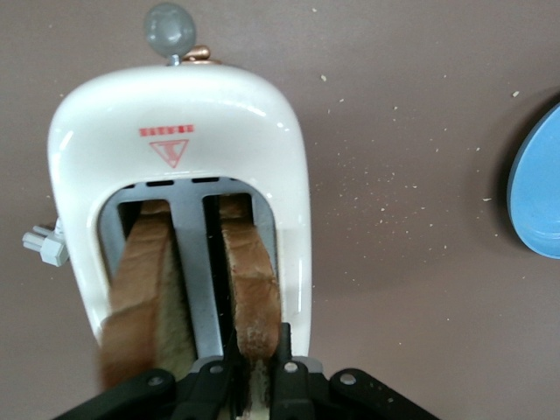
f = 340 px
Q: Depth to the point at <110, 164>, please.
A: About 6.0 in from the camera.
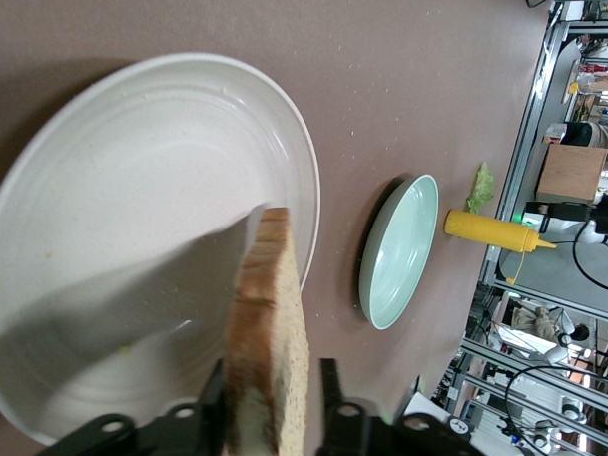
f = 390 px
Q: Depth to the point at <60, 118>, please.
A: About 5.1 in from the camera.
